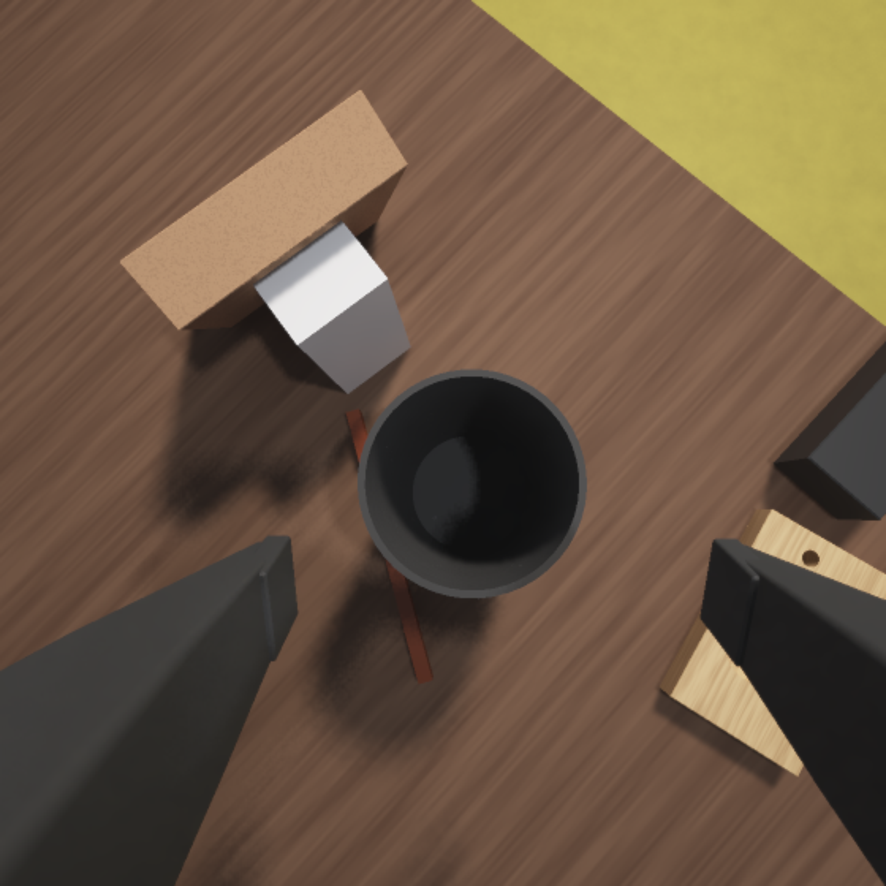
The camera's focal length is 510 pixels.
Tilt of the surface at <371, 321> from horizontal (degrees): 90°
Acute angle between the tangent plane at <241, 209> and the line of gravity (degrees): 64°
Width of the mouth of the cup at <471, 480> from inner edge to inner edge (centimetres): 7.6 cm
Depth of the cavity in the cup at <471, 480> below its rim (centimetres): 12.1 cm
